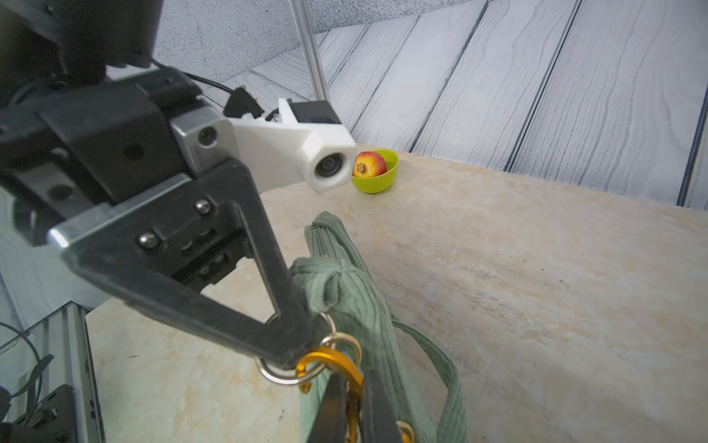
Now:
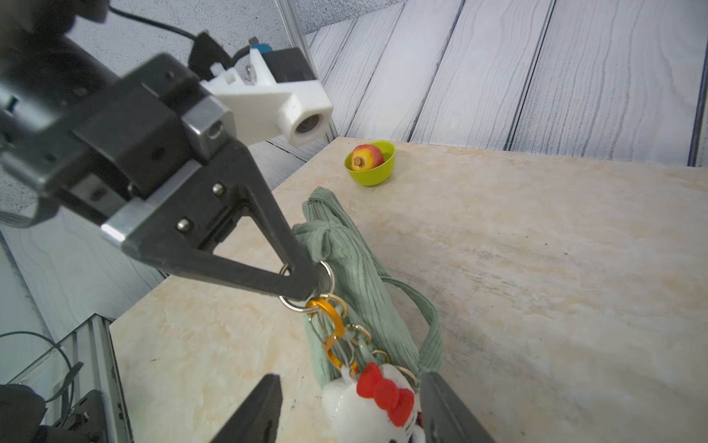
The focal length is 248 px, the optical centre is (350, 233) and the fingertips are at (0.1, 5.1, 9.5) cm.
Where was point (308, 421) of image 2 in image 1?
[294, 432]
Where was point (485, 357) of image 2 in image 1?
[479, 379]
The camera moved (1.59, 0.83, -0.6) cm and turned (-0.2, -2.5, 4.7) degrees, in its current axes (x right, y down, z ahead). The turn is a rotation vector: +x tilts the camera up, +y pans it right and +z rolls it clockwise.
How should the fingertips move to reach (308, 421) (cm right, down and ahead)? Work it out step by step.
Same point in image 1: (294, 432)
Lens distortion: small, but non-square pixels can throw off triangulation
Depth by eye: about 26.3 cm
Right of the camera: about -4.4 cm
Down from the camera: about 18.5 cm
Offset = (right, down, depth) - fingertips = (-4.4, 18.5, 26.3) - (0.1, 5.1, 9.5) = (-4.5, 13.4, 16.8) cm
Is that point where the fingertips would close? no
